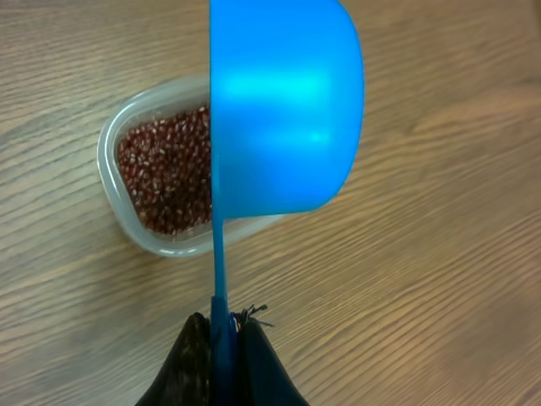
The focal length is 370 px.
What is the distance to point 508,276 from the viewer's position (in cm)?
49.1

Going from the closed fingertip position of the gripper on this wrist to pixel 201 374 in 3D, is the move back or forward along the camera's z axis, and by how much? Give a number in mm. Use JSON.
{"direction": "back", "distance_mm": 25}

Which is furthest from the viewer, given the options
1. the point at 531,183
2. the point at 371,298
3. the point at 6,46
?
the point at 531,183

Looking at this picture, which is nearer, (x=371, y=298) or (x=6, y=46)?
(x=6, y=46)

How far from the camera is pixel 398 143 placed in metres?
0.422

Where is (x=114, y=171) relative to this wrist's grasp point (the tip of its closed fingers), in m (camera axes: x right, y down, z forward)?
(-0.093, -0.055, 0.136)

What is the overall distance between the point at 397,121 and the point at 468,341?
0.276 metres

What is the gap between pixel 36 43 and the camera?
0.896ft

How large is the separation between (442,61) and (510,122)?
0.426 ft

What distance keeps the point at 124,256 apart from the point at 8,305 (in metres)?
0.093

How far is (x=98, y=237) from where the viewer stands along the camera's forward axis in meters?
0.291

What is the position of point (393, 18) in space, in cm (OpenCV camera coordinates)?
(13.7, -20.8, 42.3)

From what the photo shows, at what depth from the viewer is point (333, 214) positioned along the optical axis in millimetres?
384

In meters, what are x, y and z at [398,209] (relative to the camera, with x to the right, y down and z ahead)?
(0.140, 0.007, 0.420)

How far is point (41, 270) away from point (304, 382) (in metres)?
0.267

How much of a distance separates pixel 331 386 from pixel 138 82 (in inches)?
13.73

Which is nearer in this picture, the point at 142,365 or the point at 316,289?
the point at 142,365

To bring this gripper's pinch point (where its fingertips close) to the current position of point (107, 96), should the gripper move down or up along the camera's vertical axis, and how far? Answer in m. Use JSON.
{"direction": "up", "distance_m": 0.125}

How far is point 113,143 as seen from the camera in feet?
0.759

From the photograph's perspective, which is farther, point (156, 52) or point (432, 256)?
point (432, 256)

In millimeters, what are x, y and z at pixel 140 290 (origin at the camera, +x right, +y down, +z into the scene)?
(-112, 75, 304)

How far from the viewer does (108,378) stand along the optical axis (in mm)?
292

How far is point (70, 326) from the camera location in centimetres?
28.0

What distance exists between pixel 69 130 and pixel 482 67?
483 mm

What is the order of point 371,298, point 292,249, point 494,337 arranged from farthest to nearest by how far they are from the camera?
point 494,337
point 371,298
point 292,249

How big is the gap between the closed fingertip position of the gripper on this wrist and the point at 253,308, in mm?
260

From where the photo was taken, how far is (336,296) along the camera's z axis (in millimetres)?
384
